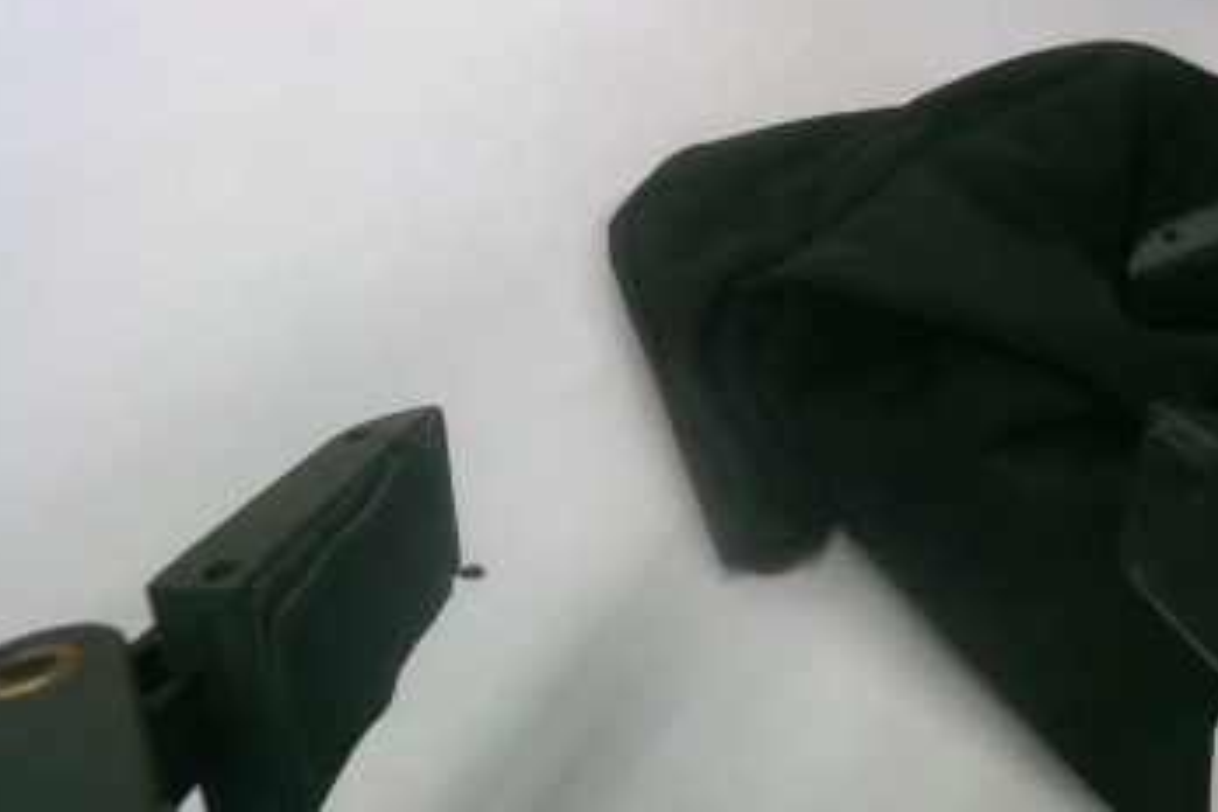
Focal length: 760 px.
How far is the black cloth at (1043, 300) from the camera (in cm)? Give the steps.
Physical size ≈ 13.8 cm
Edge pixels: (879, 562), (1190, 68)
Size in the image = √((1190 - 879)² + (562 - 68)²) = 584 px
Depth = focal length × physical size / size in the image = 760 × 13.8 / 584 = 18.0 cm
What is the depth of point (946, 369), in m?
0.162
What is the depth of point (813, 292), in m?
0.172
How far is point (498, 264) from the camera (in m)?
0.209
